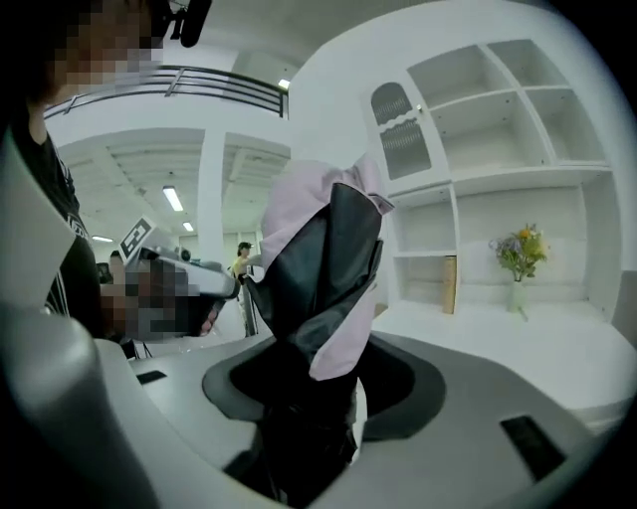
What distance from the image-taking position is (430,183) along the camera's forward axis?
460mm

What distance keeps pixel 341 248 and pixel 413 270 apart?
87.3cm

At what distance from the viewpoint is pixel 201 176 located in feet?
3.509

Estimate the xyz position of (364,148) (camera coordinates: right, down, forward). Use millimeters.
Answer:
(323, -764, 919)

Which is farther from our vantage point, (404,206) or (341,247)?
(404,206)

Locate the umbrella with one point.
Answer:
(320,268)

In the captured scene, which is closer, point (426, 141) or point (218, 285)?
point (218, 285)

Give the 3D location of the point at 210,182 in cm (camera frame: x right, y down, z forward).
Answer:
(-100.5, -67.1, 112.5)

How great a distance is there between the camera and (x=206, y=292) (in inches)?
5.51

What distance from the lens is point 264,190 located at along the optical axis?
3027 mm

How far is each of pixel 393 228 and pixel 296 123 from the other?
6.196 ft

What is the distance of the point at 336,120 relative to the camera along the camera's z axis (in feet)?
3.474

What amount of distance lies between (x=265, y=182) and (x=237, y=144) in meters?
1.341

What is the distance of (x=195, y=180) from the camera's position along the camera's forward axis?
6.912 ft

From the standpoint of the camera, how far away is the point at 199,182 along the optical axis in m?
1.066

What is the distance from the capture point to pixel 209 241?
114.5 centimetres

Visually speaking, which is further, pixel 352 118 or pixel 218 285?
pixel 352 118

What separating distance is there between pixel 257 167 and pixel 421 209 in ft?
8.210
